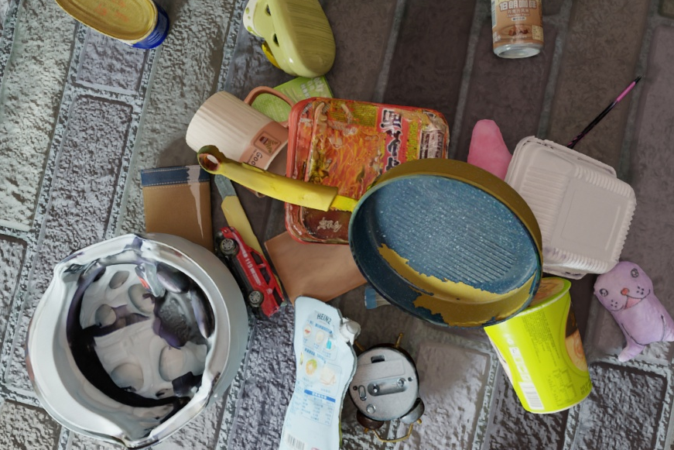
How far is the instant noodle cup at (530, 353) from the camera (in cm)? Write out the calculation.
Endpoints: (538, 288), (589, 393)
Real size ~ 13.0 cm
Size in the image = sqrt((589 - 538)**2 + (393 - 288)**2) = 117 px
Focal length ~ 710 px
Depth = focal length * real size / size in the image = 710 * 13.0 / 117 = 78.9 cm
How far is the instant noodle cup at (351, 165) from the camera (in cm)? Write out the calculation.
Endpoints: (286, 156), (447, 156)
Real size ~ 18.4 cm
Size in the image = 447 - 286 = 161 px
Depth = focal length * real size / size in the image = 710 * 18.4 / 161 = 81.1 cm
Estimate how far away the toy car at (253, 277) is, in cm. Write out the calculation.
Endpoints: (224, 226), (274, 313)
Real size ~ 11.9 cm
Size in the image = sqrt((274 - 224)**2 + (313 - 226)**2) = 100 px
Depth = focal length * real size / size in the image = 710 * 11.9 / 100 = 84.5 cm
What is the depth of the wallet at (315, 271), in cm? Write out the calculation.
Endpoints: (288, 233), (319, 300)
Real size ~ 8.9 cm
Size in the image = sqrt((319 - 288)**2 + (300 - 233)**2) = 74 px
Depth = focal length * real size / size in the image = 710 * 8.9 / 74 = 85.4 cm
